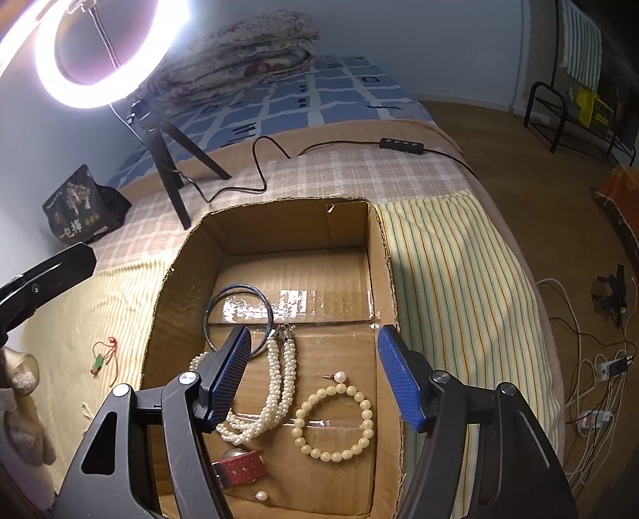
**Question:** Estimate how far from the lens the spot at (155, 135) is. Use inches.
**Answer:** 9.7 in.

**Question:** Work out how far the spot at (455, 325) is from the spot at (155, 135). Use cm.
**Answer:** 40.9 cm.

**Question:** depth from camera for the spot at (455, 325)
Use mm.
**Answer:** 177 mm.

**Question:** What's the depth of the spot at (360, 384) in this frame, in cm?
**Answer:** 16.8 cm.

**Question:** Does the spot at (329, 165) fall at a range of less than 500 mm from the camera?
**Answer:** Yep.

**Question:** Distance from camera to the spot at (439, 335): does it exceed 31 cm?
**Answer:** Nope.

